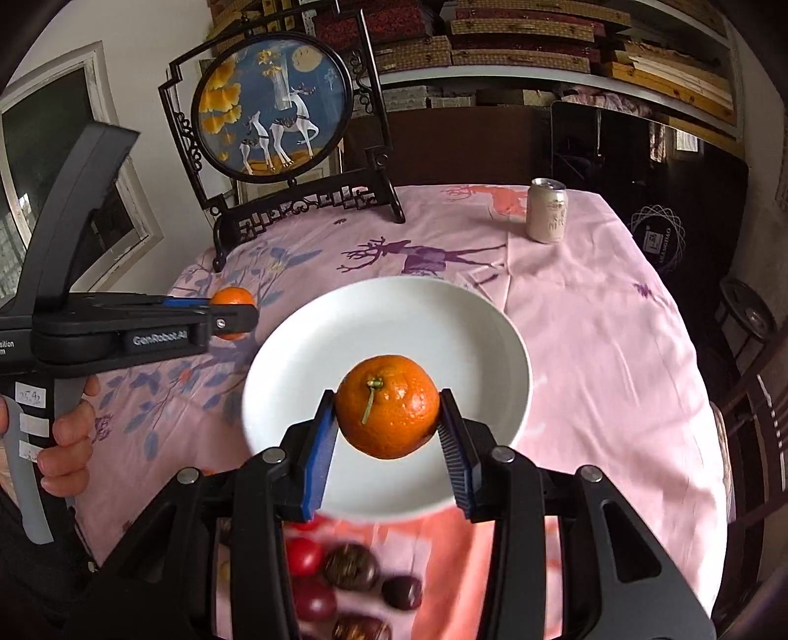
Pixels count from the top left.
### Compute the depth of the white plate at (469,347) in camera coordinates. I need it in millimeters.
Around 281 millimeters.

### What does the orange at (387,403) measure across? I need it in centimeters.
About 3.9 centimeters, judging by the image.

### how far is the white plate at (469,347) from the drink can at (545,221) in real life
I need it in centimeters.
Looks like 24.9 centimeters.

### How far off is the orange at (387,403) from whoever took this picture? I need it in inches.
I'd say 4.0 inches.

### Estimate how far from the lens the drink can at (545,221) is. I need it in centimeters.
The camera is 38.2 centimeters from the drink can at (545,221).

